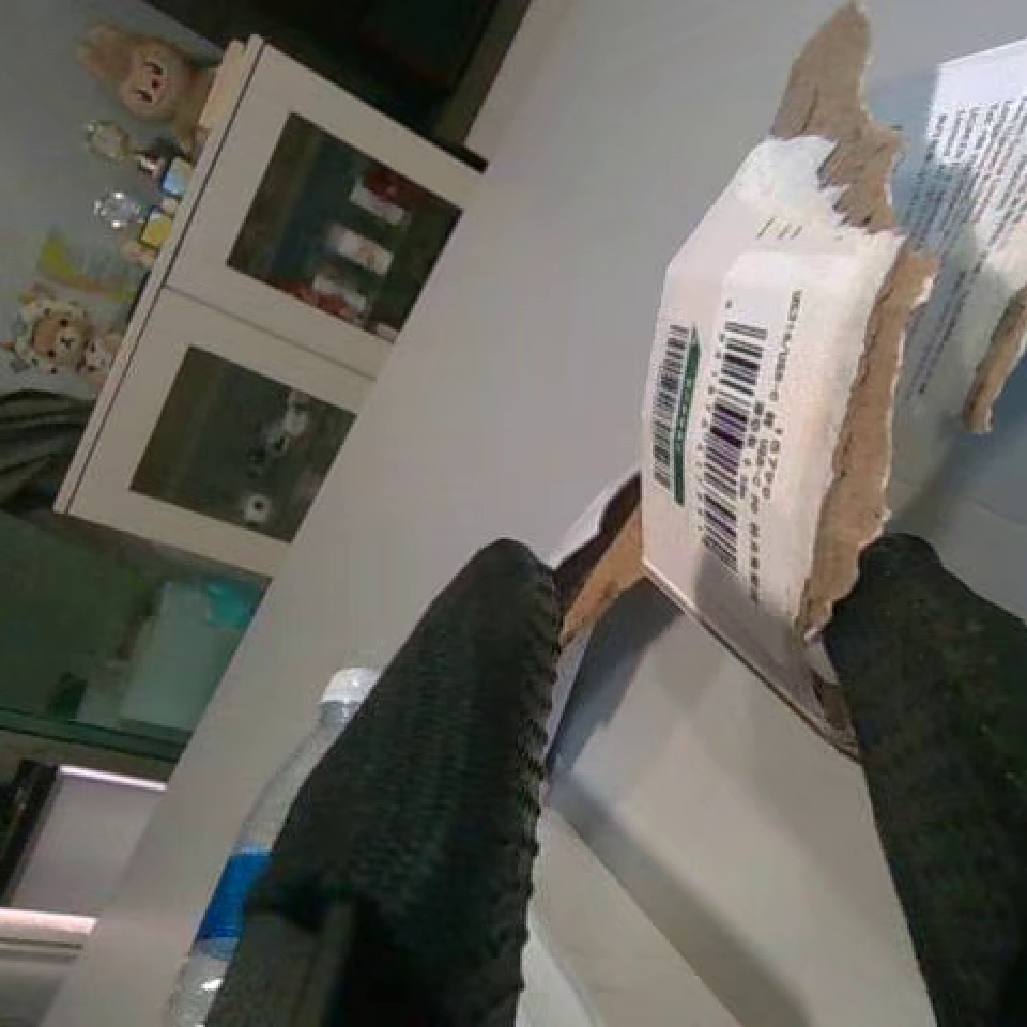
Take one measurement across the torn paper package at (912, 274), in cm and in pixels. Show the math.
Real size ≈ 5.0 cm
Endpoints: (740, 168), (1024, 344)
Apparent size = √((1024 − 740)² + (344 − 168)²) = 334 px
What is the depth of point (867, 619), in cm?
8.6
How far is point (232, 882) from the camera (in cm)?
25.4
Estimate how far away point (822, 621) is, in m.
0.096
